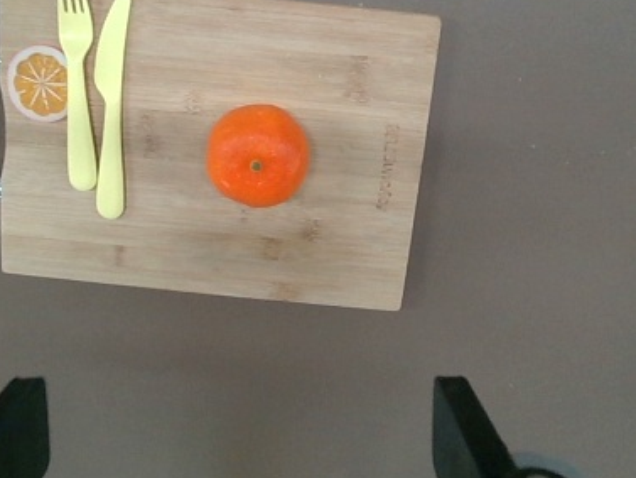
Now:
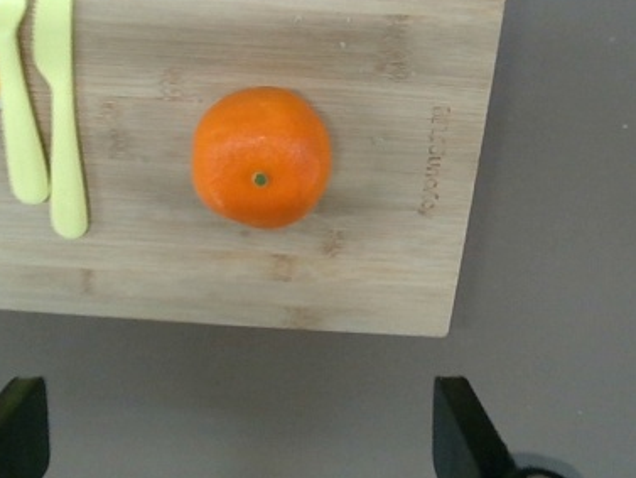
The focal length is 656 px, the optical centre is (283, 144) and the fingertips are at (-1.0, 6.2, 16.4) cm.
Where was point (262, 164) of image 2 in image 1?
[257, 154]
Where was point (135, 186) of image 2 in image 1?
[162, 179]
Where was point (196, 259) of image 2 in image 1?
[205, 239]
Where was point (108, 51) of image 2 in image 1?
[149, 76]
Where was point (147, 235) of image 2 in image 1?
[168, 219]
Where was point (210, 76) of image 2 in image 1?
[222, 97]
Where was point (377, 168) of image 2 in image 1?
[344, 170]
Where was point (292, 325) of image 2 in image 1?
[277, 297]
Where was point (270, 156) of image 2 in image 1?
[263, 148]
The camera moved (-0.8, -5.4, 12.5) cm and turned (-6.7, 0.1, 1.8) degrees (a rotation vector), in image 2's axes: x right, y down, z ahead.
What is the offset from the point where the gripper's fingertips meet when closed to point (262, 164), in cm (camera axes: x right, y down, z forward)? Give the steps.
In image 1: (257, 154)
Lens distortion: small
Corrected for the turn = (257, 154) rotated by (6.7, -0.1, -1.8) degrees = (255, 78)
Disparity in y = 78 - 164 = -86 px
Pixels from centre = 78 - 144 = -66 px
Depth = (focal length · move down - pixels from centre · move ahead) / disparity = (656 · (-5.4) - (-66) · 12.5) / (-86) = (-3542.4 - (-825)) / (-86) = -2717.4 / (-86) = 31.6 cm
Right of the camera = (x - centre x) · depth / focal length = (262 - 283) · 31.6 / 656 = -1.0 cm
Down from the camera = (y - centre y) · depth / focal length = (164 - 144) · 31.6 / 656 = 1.0 cm
Offset = (right, down, depth) - fingertips = (-1.0, 1.0, 31.6) - (-1.0, 6.2, 16.4) = (0.0, -5.2, 15.2) cm
Between the fingers? no
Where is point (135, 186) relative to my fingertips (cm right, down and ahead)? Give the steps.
In image 1: (162, 179)
Lens distortion: small
Corrected for the turn = (162, 179) rotated by (6.7, -0.1, -1.8) degrees = (161, 106)
Disparity in y = 106 - 186 = -80 px
Pixels from centre = 106 - 144 = -38 px
Depth = (focal length · move down - pixels from centre · move ahead) / disparity = (656 · (-5.4) - (-38) · 12.5) / (-80) = (-3542.4 - (-475)) / (-80) = -3067.4 / (-80) = 38.3 cm
Right of the camera = (x - centre x) · depth / focal length = (135 - 283) · 38.3 / 656 = -8.6 cm
Down from the camera = (y - centre y) · depth / focal length = (186 - 144) · 38.3 / 656 = 2.5 cm
Offset = (right, down, depth) - fingertips = (-8.6, 2.5, 38.3) - (-1.0, 6.2, 16.4) = (-7.6, -3.7, 21.9) cm
Between the fingers? no
